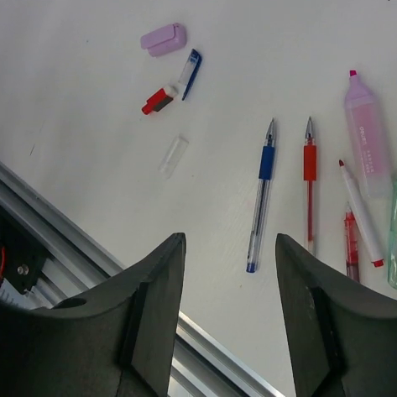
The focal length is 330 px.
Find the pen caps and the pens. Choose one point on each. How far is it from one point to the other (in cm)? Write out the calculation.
Pen caps: pixel (163, 39), depth ≈ 32.3 cm
Pens: pixel (261, 195), depth ≈ 29.3 cm
Difference in the image plane ≈ 18.2 cm
Depth difference = 32.3 - 29.3 = 3.0 cm
Total distance = √(difference in the image plane² + depth difference²) = √(18.2² + 3.0²) = 18.4 cm
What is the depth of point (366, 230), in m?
0.253
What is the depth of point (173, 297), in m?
0.119
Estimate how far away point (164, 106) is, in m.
0.339
